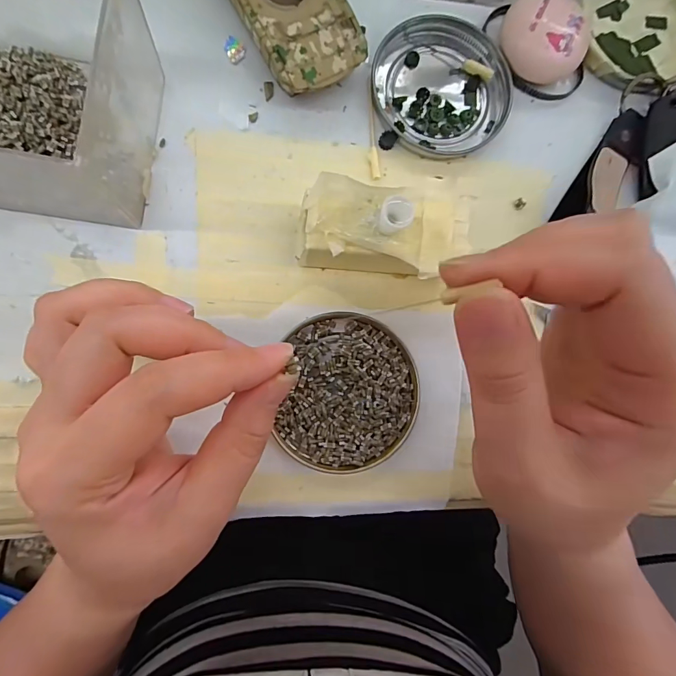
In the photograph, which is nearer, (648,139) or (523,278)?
(523,278)

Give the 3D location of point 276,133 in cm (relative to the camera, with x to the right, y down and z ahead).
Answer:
(-3.4, -11.2, 22.6)

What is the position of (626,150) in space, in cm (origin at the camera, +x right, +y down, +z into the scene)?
(16.7, -10.9, 24.8)

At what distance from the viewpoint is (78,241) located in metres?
0.207

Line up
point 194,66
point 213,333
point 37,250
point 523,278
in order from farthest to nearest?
point 194,66 > point 37,250 > point 213,333 > point 523,278

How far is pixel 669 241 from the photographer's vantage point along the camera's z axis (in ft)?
0.825

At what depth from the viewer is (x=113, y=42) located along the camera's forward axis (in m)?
0.155

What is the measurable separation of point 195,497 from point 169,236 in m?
0.137

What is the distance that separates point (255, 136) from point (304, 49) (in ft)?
0.158

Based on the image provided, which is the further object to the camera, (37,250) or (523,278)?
(37,250)

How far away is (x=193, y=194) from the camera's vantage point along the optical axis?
217mm

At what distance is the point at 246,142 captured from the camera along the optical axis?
0.223 m

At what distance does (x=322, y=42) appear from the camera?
21.0cm

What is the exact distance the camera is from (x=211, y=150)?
220 millimetres

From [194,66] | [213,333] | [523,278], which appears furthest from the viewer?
[194,66]

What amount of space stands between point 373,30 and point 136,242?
0.179 metres

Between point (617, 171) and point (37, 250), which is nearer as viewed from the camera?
point (37, 250)

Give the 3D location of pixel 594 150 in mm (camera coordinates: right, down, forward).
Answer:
(149, -110, 249)

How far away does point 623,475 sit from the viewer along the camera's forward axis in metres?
0.119

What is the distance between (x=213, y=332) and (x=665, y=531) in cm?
78.5

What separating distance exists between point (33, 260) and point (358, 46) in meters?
0.198

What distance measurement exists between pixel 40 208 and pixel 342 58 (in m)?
0.170

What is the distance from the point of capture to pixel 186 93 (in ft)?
0.725
